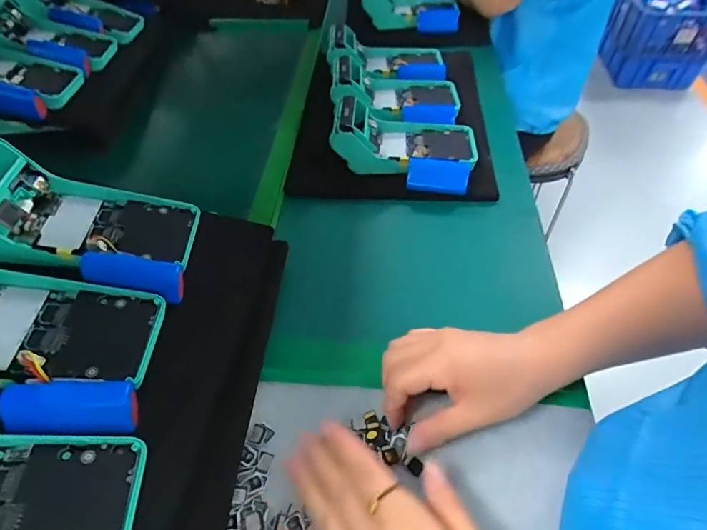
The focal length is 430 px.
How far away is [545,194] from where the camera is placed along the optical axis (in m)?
1.08

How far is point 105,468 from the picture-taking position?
0.801ft

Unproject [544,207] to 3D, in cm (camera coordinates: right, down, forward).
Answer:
(49.6, -14.9, 111.1)

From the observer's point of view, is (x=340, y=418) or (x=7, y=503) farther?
(x=340, y=418)

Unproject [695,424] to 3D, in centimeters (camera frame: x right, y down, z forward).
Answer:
(17.6, 8.2, 22.0)

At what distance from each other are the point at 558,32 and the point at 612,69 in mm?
1636

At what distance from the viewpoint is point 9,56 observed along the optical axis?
534 mm

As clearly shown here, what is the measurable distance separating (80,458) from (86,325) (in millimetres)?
90

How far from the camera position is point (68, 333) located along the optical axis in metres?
0.29

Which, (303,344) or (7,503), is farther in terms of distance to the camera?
(303,344)

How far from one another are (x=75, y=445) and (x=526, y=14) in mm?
854

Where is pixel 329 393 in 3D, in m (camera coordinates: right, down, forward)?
(-0.020, 0.105, 0.350)

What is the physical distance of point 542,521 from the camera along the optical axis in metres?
0.29

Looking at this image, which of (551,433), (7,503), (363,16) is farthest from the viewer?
(363,16)

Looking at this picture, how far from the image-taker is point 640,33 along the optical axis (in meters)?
2.12

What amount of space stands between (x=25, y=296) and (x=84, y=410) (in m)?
0.11

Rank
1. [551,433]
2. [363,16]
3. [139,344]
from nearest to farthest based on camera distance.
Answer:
1. [139,344]
2. [551,433]
3. [363,16]

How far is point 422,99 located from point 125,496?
1.849 feet

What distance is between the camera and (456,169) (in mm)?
473

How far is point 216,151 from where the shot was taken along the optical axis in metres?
0.70

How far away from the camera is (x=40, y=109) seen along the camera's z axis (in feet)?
1.61

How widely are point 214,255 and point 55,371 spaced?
15.3 cm

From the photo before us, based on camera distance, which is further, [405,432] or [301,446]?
[405,432]
